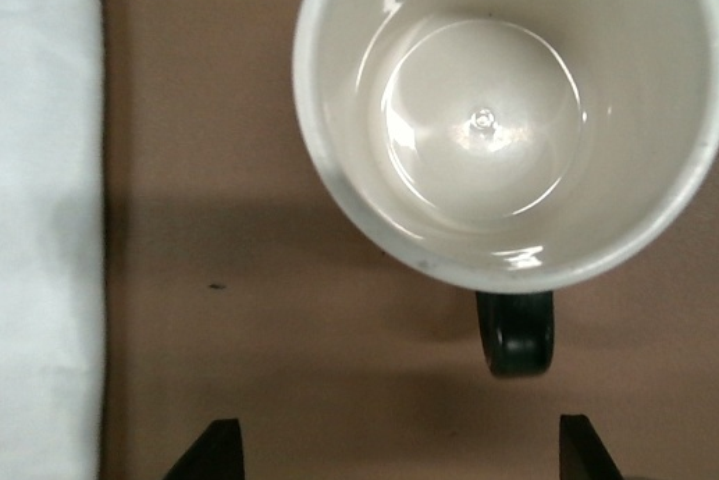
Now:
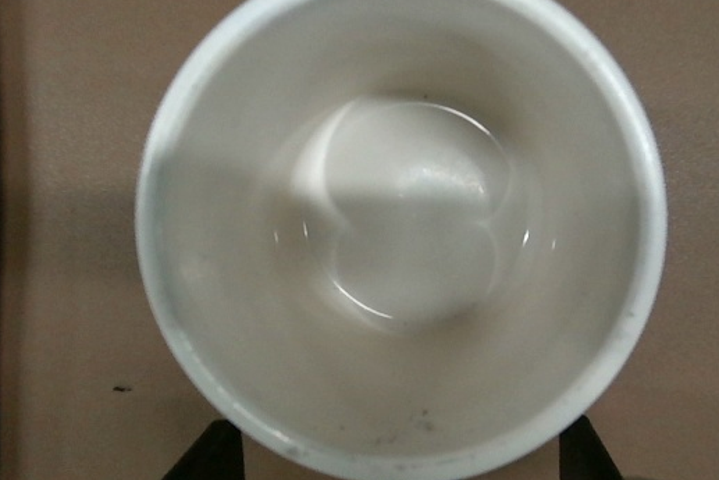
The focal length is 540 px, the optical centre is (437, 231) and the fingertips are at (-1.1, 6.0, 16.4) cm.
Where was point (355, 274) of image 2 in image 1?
[428, 176]
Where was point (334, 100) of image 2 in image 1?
[415, 13]
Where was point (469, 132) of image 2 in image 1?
[530, 46]
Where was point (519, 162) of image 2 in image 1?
[575, 72]
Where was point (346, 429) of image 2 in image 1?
[463, 251]
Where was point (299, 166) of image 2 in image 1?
[380, 74]
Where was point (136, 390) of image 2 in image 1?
[229, 287]
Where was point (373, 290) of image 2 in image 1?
[445, 188]
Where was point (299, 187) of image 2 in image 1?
[381, 93]
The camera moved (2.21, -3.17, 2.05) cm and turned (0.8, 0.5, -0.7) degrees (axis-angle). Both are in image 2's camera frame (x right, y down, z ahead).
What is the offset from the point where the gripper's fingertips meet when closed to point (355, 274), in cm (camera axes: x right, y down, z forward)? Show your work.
In image 1: (428, 176)
Lens distortion: small
Without the rotation = (428, 176) rotated by (-0.8, -0.5, 0.7) degrees = (424, 183)
Disparity in y = 183 - 274 = -91 px
Pixels from centre = 183 - 231 = -48 px
Depth = (focal length * move down - pixels from centre * move ahead) / disparity = (540 * (-3.17) - (-48) * 2.05) / (-91) = (-1711.8 - (-98.4)) / (-91) = -1613.4 / (-91) = 17.7 cm
Right of the camera = (x - centre x) * depth / focal length = (355 - 437) * 17.7 / 540 = -2.7 cm
Down from the camera = (y - centre y) * depth / focal length = (274 - 231) * 17.7 / 540 = 1.4 cm
Offset = (right, down, depth) - fingertips = (-2.7, 1.4, 17.7) - (-1.1, 6.0, 16.4) = (-1.6, -4.6, 1.3) cm
Between the fingers? no
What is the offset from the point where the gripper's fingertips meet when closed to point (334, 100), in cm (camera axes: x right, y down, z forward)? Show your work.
In image 1: (415, 13)
Lens distortion: small
Without the rotation = (415, 13) rotated by (-0.8, -0.5, 0.7) degrees = (413, 21)
Disparity in x = 413 - 334 = 79 px
Pixels from centre = 413 - 437 = -24 px
Depth = (focal length * move right - pixels from centre * move ahead) / disparity = (540 * 2.21 - (-24) * 2.05) / 79 = (1193.4 - (-49.2)) / 79 = 1242.6 / 79 = 15.7 cm
Right of the camera = (x - centre x) * depth / focal length = (334 - 437) * 15.7 / 540 = -3.0 cm
Down from the camera = (y - centre y) * depth / focal length = (100 - 231) * 15.7 / 540 = -3.8 cm
Offset = (right, down, depth) - fingertips = (-3.0, -3.8, 15.7) - (-1.1, 6.0, 16.4) = (-1.9, -9.8, -0.7) cm
Between the fingers? no
